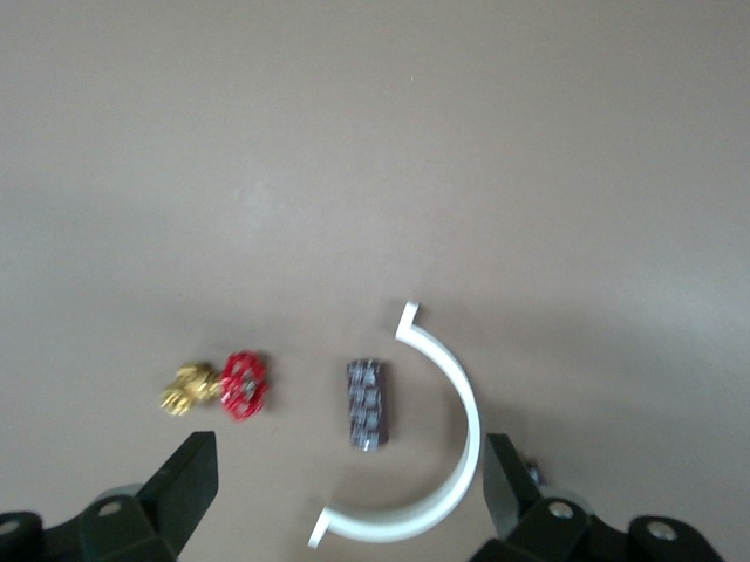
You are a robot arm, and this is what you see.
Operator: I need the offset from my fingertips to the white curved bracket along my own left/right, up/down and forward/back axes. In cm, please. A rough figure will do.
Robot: Roughly 3 centimetres to the right, 13 centimetres down and 16 centimetres forward.
